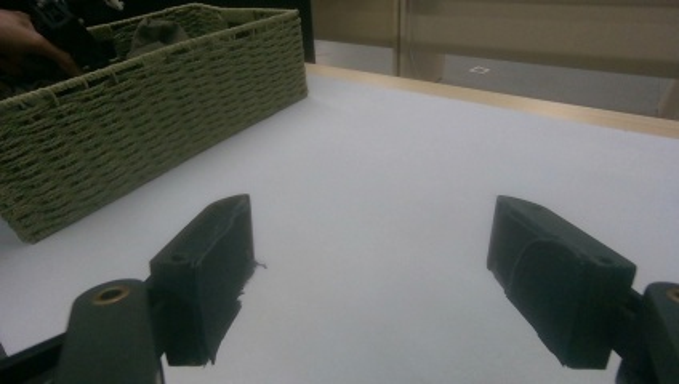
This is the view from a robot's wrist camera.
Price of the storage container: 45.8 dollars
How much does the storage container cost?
The storage container costs 45.8 dollars.
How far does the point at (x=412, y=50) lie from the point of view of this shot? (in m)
1.588
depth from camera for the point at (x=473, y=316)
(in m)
0.221
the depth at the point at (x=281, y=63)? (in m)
0.445
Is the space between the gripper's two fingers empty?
Yes, it's empty
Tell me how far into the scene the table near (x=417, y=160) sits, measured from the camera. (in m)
0.366
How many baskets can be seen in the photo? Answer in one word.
One
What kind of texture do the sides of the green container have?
A woven, wicker-like texture
